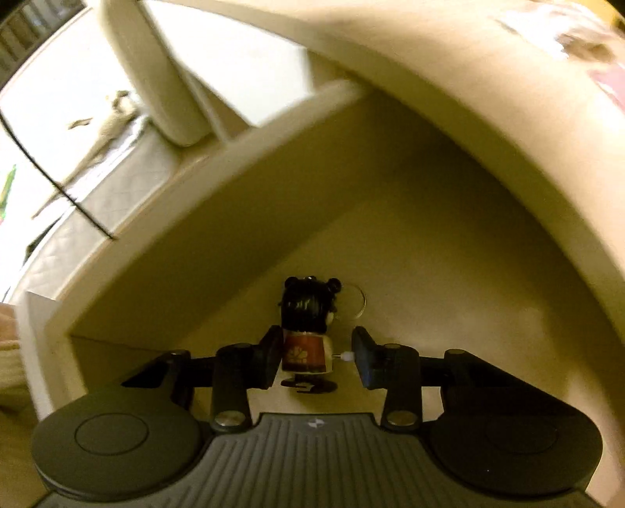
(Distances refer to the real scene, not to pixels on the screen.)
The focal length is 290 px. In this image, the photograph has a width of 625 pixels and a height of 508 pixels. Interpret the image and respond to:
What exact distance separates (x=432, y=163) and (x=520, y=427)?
0.213 m

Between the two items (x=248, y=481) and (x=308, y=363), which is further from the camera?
(x=308, y=363)

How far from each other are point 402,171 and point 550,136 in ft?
0.444

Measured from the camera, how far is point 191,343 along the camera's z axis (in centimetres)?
18.2

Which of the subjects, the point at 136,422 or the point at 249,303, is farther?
the point at 249,303

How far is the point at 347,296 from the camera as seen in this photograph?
181 mm

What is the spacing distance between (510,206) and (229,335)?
9.55 inches

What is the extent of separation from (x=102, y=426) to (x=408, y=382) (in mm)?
79

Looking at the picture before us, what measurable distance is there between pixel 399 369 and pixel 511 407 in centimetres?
3.6

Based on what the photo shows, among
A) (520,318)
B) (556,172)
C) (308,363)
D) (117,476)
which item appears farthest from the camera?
(520,318)

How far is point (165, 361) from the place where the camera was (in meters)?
0.081

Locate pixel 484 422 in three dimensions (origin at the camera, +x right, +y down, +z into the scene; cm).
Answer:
(3.7, 3.4, 5.1)

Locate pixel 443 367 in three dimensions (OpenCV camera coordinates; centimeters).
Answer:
(4.1, 3.1, 8.5)

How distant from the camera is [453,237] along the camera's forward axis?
194mm

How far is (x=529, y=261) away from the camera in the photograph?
19.0 cm

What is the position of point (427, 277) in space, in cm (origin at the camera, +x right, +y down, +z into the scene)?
(7.2, 0.4, 18.4)

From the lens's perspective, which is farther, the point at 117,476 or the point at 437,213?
the point at 437,213

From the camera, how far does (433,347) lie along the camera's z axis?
170 mm

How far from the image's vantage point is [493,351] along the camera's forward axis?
170mm

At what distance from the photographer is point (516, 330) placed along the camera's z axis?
0.570ft

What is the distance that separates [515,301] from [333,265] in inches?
5.52

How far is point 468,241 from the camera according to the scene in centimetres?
19.4

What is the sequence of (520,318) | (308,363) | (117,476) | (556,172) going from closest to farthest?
(117,476) < (556,172) < (308,363) < (520,318)
